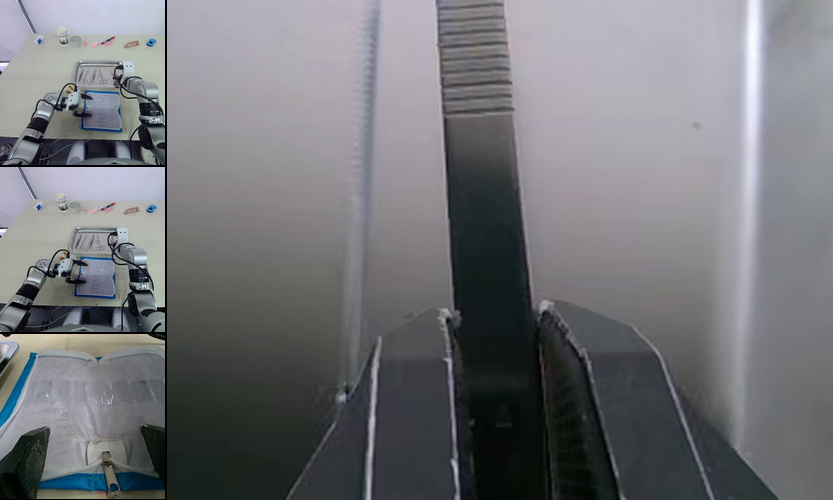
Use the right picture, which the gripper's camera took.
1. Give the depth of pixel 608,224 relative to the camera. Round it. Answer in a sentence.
Its depth is about 12 centimeters.
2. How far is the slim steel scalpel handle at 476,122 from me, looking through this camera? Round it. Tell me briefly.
About 11 centimeters from the camera.
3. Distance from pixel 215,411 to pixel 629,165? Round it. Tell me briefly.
Somewhere around 7 centimeters.
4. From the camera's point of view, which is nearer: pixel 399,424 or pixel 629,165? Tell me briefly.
pixel 399,424
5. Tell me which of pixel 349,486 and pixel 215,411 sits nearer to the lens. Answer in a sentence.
Pretty sure it's pixel 349,486.
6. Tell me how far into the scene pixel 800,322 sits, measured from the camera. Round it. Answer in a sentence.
The depth is 11 centimeters.
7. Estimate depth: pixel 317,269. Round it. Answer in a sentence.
The depth is 12 centimeters.
